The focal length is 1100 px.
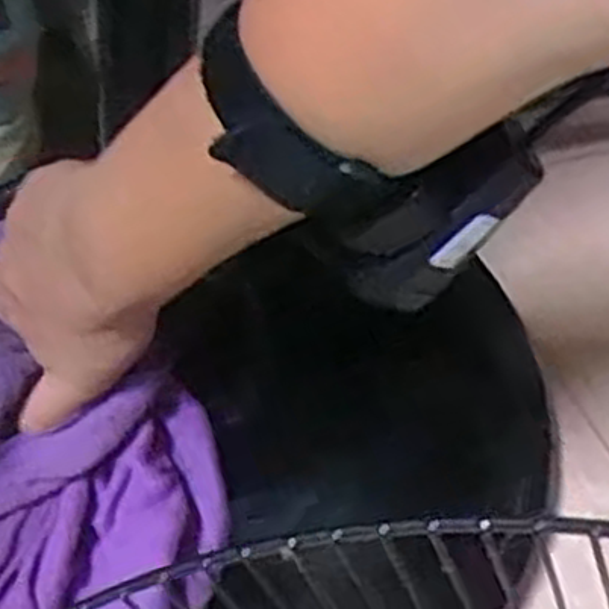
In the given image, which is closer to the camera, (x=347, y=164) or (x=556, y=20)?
(x=556, y=20)

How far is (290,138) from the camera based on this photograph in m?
0.294

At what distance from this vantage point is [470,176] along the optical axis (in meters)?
0.323

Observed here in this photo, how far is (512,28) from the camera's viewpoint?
258 mm

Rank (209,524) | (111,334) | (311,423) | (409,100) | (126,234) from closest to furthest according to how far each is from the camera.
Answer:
(409,100), (126,234), (111,334), (209,524), (311,423)

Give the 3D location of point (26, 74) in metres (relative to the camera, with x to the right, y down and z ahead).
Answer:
(-0.134, -0.111, 0.518)

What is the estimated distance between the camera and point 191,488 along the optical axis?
0.458 metres

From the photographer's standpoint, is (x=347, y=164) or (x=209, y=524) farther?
(x=209, y=524)

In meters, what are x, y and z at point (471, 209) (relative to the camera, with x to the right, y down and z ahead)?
(0.050, -0.028, 0.332)

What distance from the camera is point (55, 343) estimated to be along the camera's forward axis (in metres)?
0.418

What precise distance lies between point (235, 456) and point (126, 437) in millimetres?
83

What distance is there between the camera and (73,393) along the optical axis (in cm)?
43.2

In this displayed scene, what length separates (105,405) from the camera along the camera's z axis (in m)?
0.445

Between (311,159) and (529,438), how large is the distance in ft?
1.025

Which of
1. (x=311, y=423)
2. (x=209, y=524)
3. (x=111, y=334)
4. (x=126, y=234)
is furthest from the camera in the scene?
(x=311, y=423)

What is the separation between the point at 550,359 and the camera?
61.3 cm

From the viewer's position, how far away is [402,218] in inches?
12.99

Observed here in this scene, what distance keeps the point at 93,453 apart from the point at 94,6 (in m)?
0.255

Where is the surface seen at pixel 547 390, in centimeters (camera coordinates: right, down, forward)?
(12.7, 4.5, 59.2)

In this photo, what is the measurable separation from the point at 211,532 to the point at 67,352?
99 mm

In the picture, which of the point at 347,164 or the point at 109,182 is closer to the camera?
the point at 347,164

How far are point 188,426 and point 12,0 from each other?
0.815 feet

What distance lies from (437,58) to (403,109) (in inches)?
0.71
